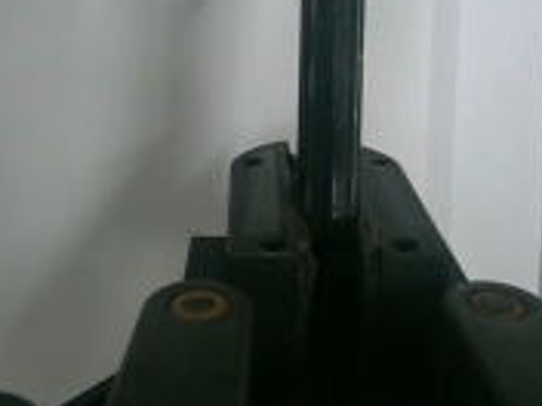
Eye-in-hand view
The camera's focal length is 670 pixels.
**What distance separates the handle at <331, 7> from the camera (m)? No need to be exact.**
Close to 0.09 m.

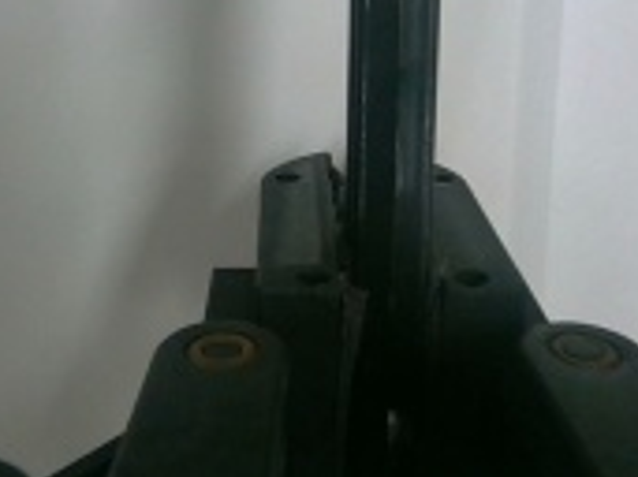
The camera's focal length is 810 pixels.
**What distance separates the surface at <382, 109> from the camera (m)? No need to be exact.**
Close to 0.08 m.

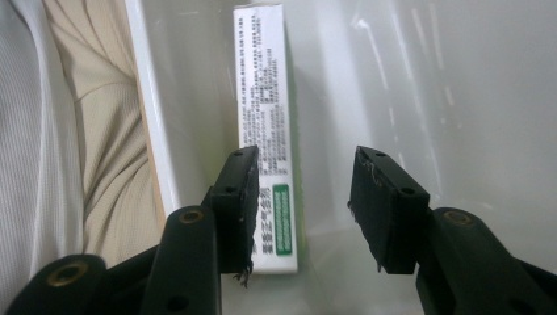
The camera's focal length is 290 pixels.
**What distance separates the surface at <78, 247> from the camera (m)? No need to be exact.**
Close to 0.29 m.

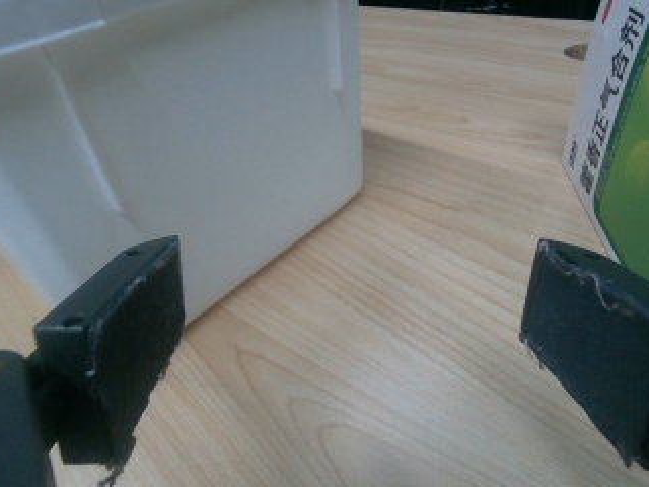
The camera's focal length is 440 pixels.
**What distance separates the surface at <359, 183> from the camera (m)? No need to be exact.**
Close to 0.24 m.

